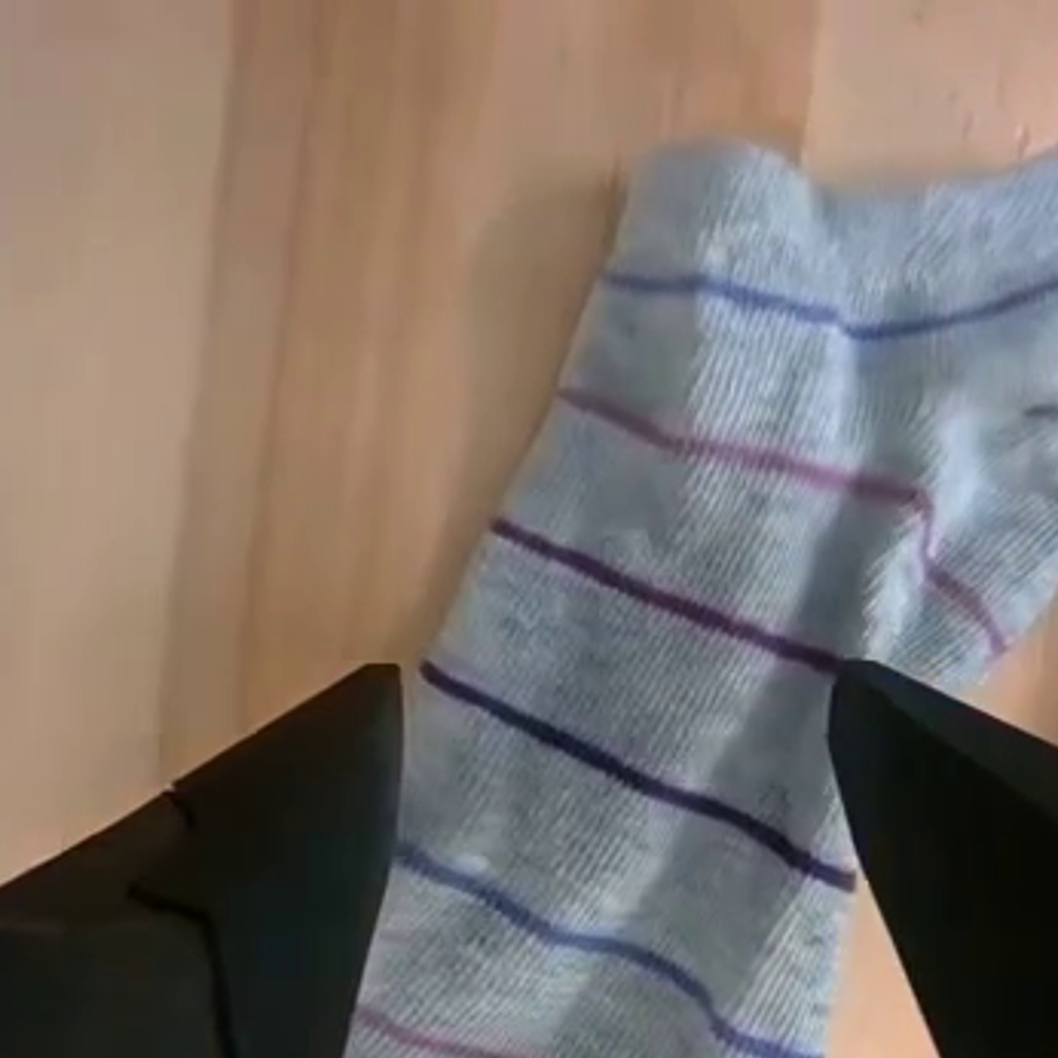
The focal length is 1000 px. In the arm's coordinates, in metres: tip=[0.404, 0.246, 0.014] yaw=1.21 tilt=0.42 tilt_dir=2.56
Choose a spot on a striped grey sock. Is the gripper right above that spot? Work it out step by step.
Striped grey sock: pixel (750, 582)
Going straight down, the gripper lands at: (632, 710)
Gap right in the picture ≈ 0.014 m
Gap up in the picture ≈ 0.015 m
Picture right, in the arm's axes = (cos(yaw), sin(yaw)) = (cos(1.21), sin(1.21)) = (0.353, 0.936)
Picture up, in the arm's axes = (-sin(yaw), cos(yaw)) = (-0.936, 0.353)
Move = gap right × picture right + gap up × picture up = 0.014 × (0.353, 0.936) + 0.015 × (-0.936, 0.353) = (-0.009, 0.018) m
New position = tip + move = (0.404, 0.246) + (-0.009, 0.018) = (0.395, 0.264) m
Distance to move = √((-0.009)² + 0.018²) = 0.02012 m
Lined up (within 0.02 m)? 0.02012 ≥ 0.02, so no
